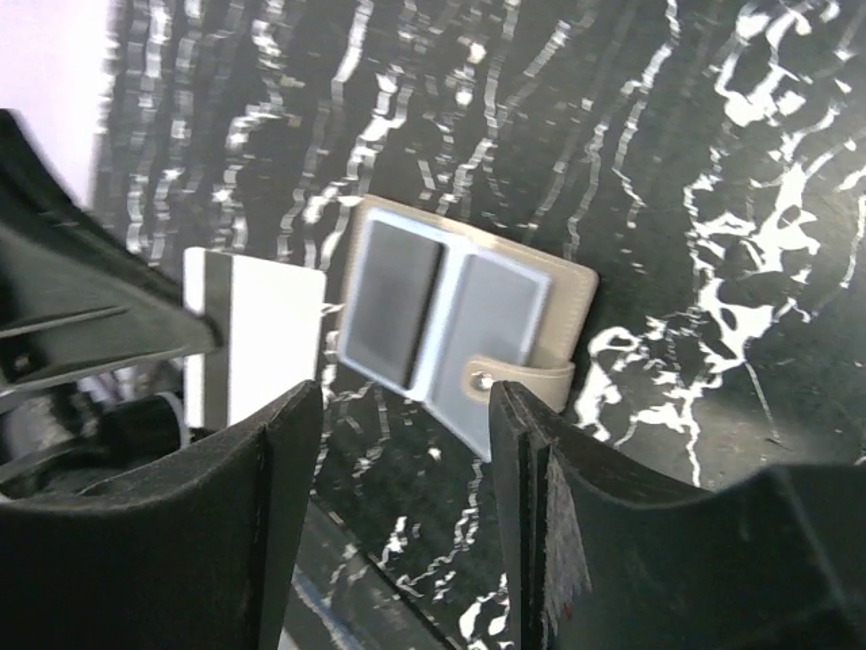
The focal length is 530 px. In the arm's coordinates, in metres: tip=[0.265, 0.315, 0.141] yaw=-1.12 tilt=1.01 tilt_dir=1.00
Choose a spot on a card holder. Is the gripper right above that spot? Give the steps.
Card holder: pixel (455, 308)
Where the gripper would land: (564, 354)
Error right in the picture: about -0.064 m
Error up in the picture: about 0.019 m
Picture right, in the arm's axes = (cos(yaw), sin(yaw)) = (cos(-1.12), sin(-1.12)) = (0.436, -0.900)
Picture up, in the arm's axes = (-sin(yaw), cos(yaw)) = (0.900, 0.436)
Move = error right * picture right + error up * picture up = -0.064 * (0.436, -0.900) + 0.019 * (0.900, 0.436) = (-0.011, 0.066) m
Target = tip + move = (0.265, 0.315) + (-0.011, 0.066) = (0.254, 0.381) m
Length of the move = sqrt((-0.011)^2 + 0.066^2) = 0.067 m
Lined up (within 0.02 m)? 0.067 >= 0.02, so no
